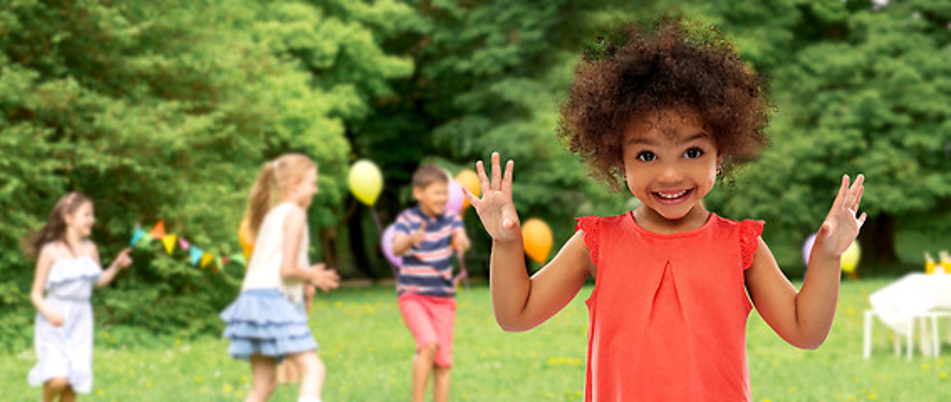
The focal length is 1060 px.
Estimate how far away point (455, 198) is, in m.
11.211
